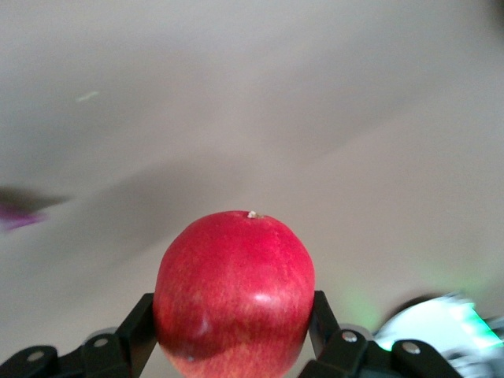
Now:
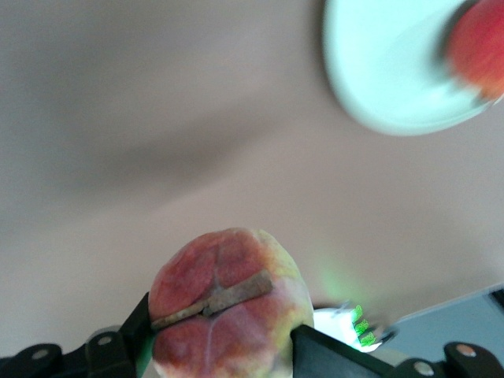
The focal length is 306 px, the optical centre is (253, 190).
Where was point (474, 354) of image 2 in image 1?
on the gripper
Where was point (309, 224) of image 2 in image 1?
[445, 176]
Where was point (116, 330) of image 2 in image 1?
on the gripper
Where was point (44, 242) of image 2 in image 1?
[198, 196]
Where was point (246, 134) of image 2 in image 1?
[418, 59]
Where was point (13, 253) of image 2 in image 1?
[164, 210]
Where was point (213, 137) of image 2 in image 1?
[390, 61]
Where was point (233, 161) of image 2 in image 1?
[399, 92]
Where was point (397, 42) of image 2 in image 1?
out of view
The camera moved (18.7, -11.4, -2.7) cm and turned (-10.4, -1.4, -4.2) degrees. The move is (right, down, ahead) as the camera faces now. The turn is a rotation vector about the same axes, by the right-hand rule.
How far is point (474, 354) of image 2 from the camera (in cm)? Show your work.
In image 1: it moves with the camera, so can't triangulate
Depth ≈ 9.8 cm
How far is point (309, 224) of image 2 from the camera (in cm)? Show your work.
In image 1: (445, 176)
Lens distortion: small
Without the rotation = (445, 176) rotated by (10.4, 1.4, 4.2) degrees = (462, 134)
Disparity in x = 462 − 309 = 153 px
Pixels from centre = 462 − 253 = 209 px
Depth = (focal length × move right − pixels from centre × move ahead) / disparity = (306 × 18.7 − 209 × (-2.7)) / 153 = (5722.2 − (-564.3)) / 153 = 6286.5 / 153 = 41.1 cm
